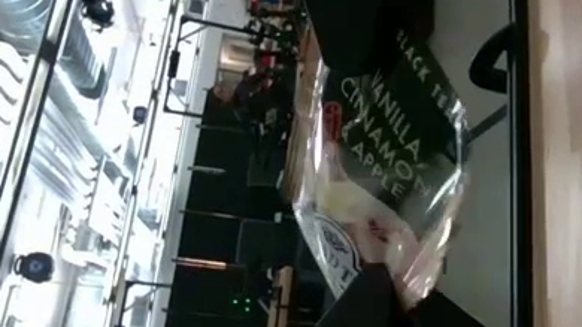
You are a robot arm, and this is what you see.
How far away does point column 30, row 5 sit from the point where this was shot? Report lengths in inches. 140.1
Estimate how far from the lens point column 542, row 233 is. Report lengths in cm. 49.4
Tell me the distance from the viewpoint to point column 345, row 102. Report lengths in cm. 9.8
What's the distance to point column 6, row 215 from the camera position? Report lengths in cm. 283.2
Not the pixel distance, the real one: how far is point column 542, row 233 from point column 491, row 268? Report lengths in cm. 190.4
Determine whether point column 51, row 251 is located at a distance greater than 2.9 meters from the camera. Yep
